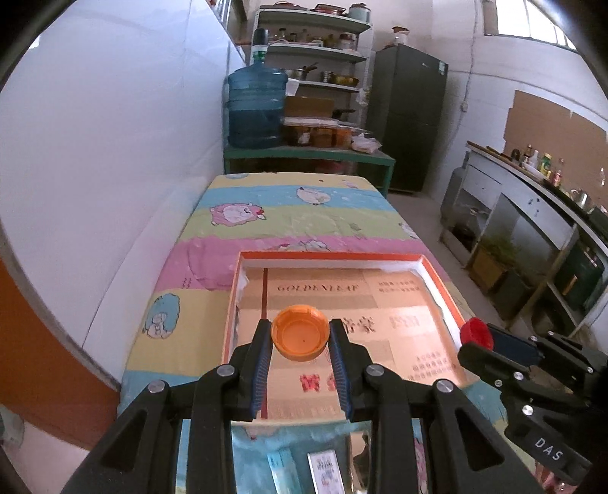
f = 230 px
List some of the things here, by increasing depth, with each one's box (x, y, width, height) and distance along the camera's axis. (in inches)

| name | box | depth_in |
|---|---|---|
| blue water jug | [227, 28, 60, 121] | 31.1 |
| brown cardboard box | [284, 96, 50, 22] | 36.3 |
| green table | [224, 145, 171, 52] | 38.8 |
| white plastic bag | [351, 133, 31, 21] | 38.9 |
| metal pot | [285, 62, 33, 19] | 58.9 |
| dark gray refrigerator | [366, 45, 82, 147] | 60.8 |

